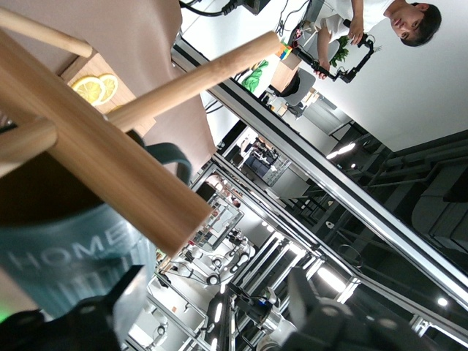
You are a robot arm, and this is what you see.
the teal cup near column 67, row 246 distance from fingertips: 3.3 inches
